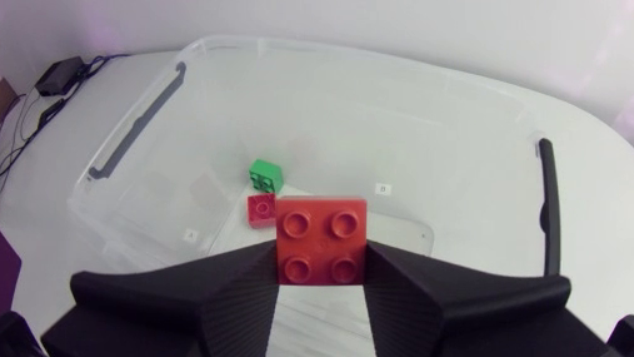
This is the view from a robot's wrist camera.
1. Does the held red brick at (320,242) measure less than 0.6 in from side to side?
Nope
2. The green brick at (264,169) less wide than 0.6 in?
Nope
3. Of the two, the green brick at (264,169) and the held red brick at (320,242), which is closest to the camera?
The held red brick
